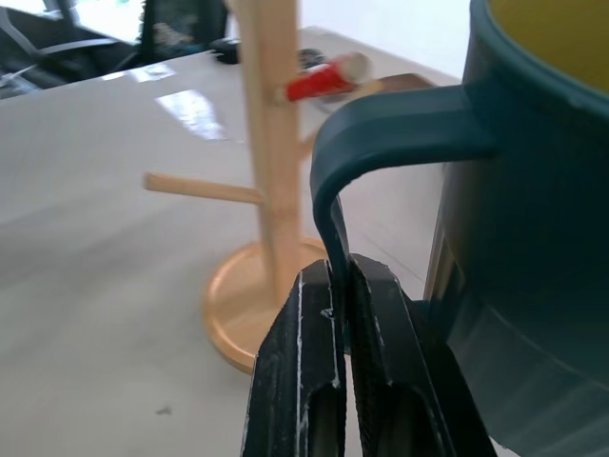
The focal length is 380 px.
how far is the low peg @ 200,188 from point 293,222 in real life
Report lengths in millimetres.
~70 millimetres
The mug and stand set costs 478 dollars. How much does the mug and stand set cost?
478 dollars
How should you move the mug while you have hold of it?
Slowly, keeping it upright
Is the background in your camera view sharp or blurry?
The background is blurry.
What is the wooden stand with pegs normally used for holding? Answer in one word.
Mugs
